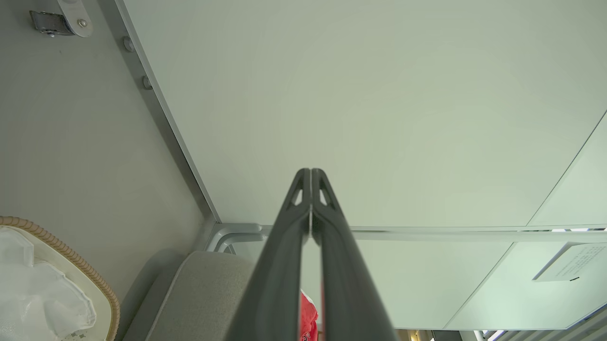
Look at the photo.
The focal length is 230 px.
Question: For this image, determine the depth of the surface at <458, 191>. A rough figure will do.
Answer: 694 millimeters

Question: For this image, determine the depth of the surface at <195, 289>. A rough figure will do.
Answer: 578 millimeters

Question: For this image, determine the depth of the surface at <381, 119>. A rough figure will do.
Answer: 584 millimeters

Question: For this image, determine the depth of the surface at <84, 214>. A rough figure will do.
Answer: 461 millimeters

